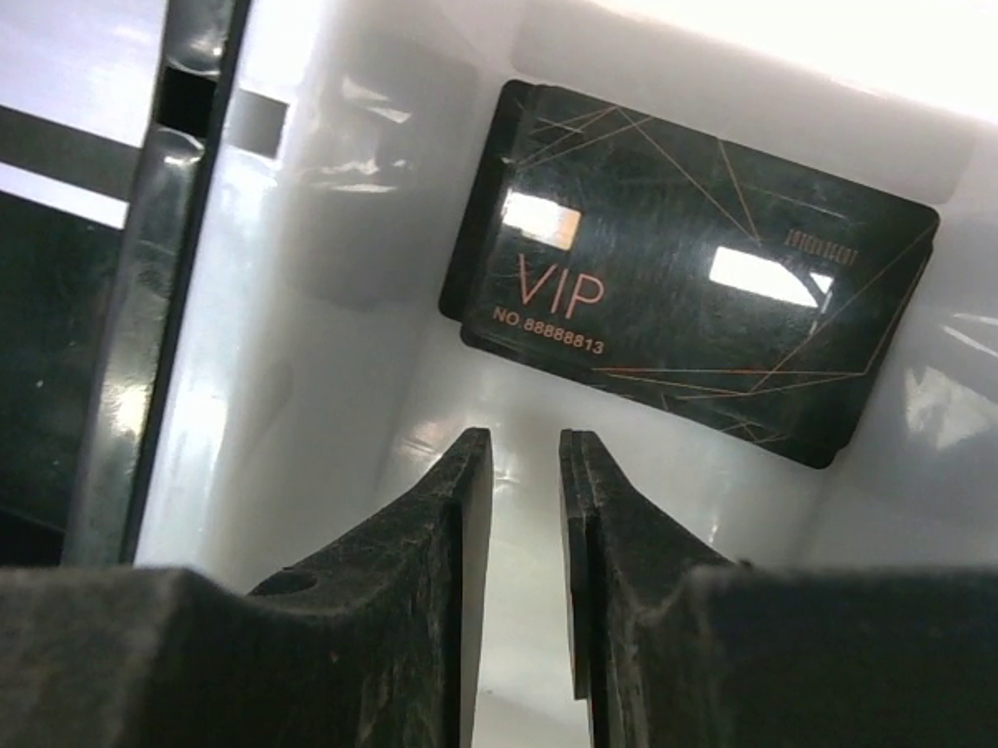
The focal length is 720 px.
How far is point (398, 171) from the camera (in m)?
0.115
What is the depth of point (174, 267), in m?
0.089
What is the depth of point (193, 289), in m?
0.089
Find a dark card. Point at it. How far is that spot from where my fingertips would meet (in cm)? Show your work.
Where the fingertips would meet: at (527, 443), depth ≈ 14.9 cm
Dark card: at (688, 274), depth ≈ 14.9 cm
Forward = object depth − fingertip depth = 14.9 − 14.9 = 0.0 cm
Right of the fingertips ≈ 3.3 cm
Down from the fingertips ≈ -3.5 cm
Straight-line distance = √(forward² + right² + down²) = √(0.0² + 3.3² + (-3.5)²) = 4.8 cm
